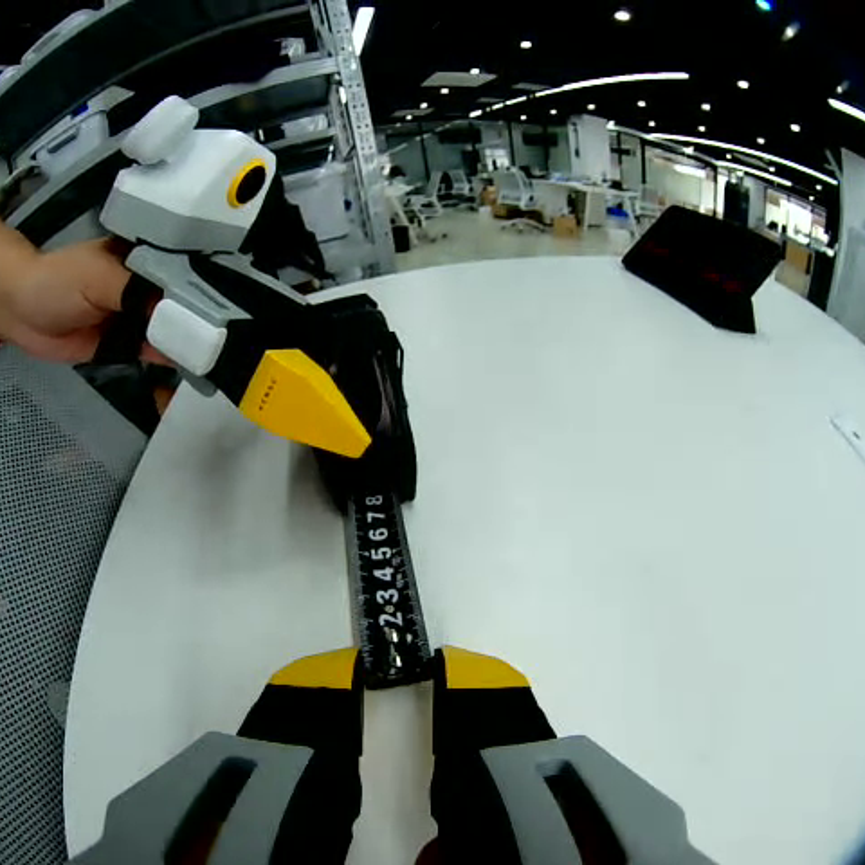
[request] Before I do anything, I need to know how wide the tape measure seen at (388, 611) is. Tell me briefly.
[reply] Best guess: 0.9 in.
[request] I want to know how far the tape measure seen at (388, 611) is from the camera. Tell me briefly.
[reply] Roughly 4.8 in.
